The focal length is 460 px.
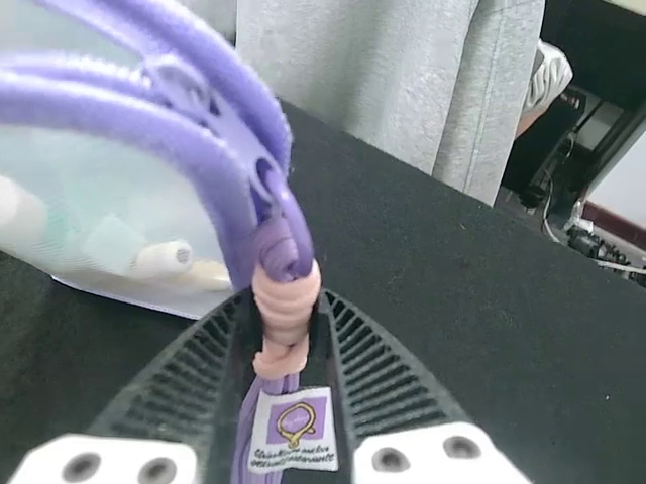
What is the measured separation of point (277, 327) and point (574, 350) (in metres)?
0.240

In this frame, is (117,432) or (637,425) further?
(637,425)

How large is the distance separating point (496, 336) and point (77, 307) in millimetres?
248

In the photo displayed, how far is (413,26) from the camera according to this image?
0.475 m

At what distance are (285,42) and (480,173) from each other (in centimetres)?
28.5

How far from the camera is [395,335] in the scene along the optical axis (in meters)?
0.275

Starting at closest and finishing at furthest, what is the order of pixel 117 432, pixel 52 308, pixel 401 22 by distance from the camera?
1. pixel 117 432
2. pixel 52 308
3. pixel 401 22

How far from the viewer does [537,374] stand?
0.887 ft

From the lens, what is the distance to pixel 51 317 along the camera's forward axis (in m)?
0.252

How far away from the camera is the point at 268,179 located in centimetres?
10.8

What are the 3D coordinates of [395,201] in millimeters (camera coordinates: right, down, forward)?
(61, -27, 359)

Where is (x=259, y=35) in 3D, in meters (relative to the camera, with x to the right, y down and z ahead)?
(-0.063, -0.219, 0.504)

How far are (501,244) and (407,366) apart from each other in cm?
27.1

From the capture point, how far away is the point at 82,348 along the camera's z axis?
0.242 meters

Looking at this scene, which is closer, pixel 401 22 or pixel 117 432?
pixel 117 432

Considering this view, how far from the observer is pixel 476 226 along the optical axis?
13.84 inches

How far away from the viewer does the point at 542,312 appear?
0.303m

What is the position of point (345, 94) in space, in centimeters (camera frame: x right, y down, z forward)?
(3.3, -16.4, 53.2)

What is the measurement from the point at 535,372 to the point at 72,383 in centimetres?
25.4

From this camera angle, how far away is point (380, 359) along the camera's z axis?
0.102 metres

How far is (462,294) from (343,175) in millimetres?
134

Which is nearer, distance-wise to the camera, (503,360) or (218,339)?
(218,339)

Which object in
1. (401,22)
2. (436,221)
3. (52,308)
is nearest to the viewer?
(52,308)
